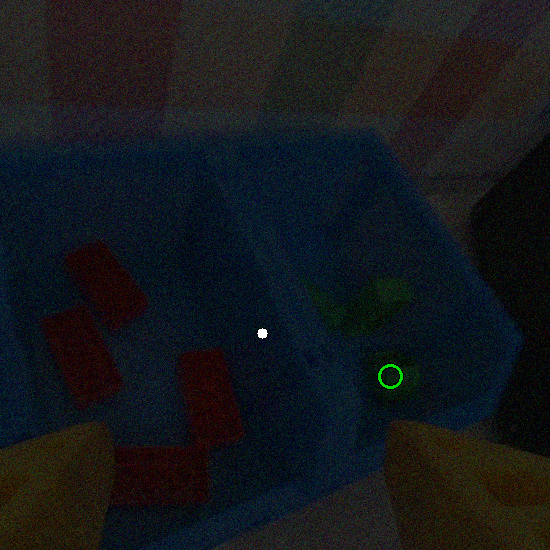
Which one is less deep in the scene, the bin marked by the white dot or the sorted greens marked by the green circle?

the bin

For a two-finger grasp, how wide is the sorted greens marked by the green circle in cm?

4.1 cm

